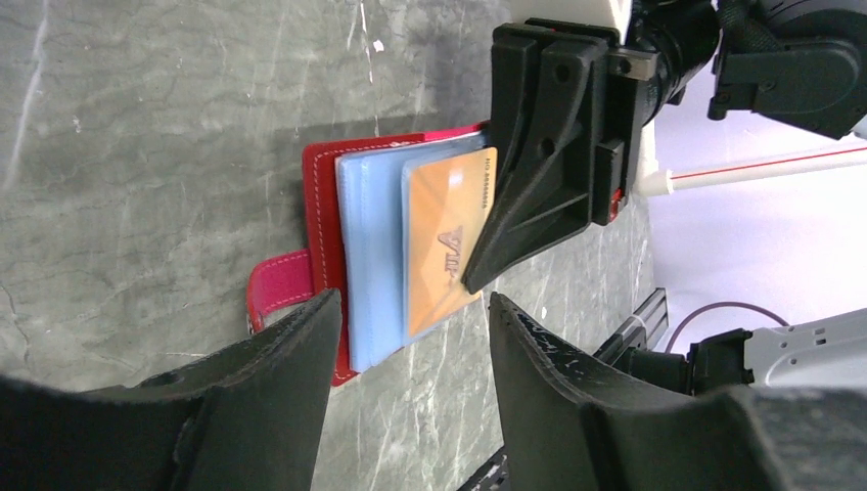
From the camera's perspective, does the hand sit right or left of the red holder at x=319, y=195? -> right
Hey, the gripper's getting a bit close to the gold card at x=445, y=240 — which way should it scoot sideways to back off? -> left
